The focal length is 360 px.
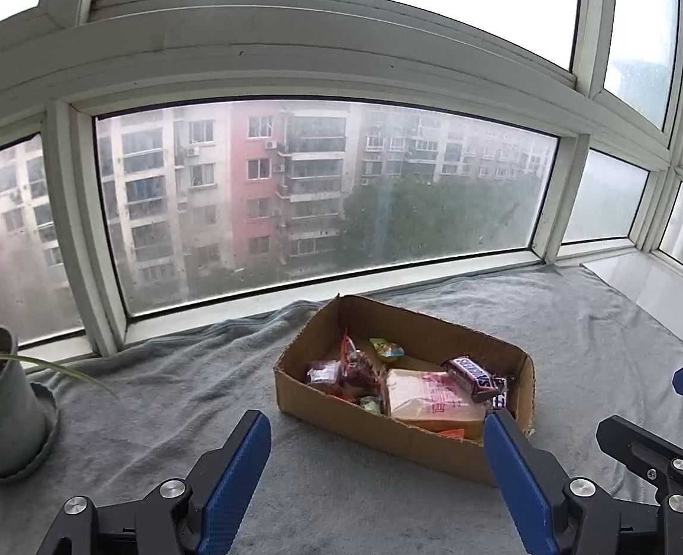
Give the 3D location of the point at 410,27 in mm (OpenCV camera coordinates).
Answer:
(73, -307, 361)

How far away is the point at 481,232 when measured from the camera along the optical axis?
2.259ft

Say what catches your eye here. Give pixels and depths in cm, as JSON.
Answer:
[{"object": "small green cup", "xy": [385, 348], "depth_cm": 42.9}, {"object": "bare white sill", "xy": [680, 305], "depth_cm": 67.5}, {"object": "red-topped bag", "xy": [352, 367], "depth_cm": 35.2}, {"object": "wrapped bread pack", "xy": [432, 402], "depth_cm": 32.7}, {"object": "open cardboard box", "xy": [401, 442], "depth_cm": 30.5}, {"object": "grey blanket", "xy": [360, 547], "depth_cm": 24.0}]

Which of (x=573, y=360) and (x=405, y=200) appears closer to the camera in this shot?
(x=573, y=360)

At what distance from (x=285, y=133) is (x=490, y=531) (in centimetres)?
50.2

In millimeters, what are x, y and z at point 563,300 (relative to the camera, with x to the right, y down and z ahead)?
(438, 37, 623)

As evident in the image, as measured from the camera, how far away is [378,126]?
494mm

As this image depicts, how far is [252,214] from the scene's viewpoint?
0.481 metres

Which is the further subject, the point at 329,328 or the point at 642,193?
the point at 642,193

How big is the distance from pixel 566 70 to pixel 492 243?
1.427 ft

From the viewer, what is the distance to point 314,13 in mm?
316

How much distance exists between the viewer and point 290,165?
47.1 cm

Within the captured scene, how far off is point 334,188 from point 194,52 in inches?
11.05

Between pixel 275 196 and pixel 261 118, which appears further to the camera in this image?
pixel 275 196

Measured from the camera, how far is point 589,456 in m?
0.309

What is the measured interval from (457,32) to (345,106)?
0.217 m

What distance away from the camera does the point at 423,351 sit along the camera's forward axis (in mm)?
449

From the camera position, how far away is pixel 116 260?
415 millimetres
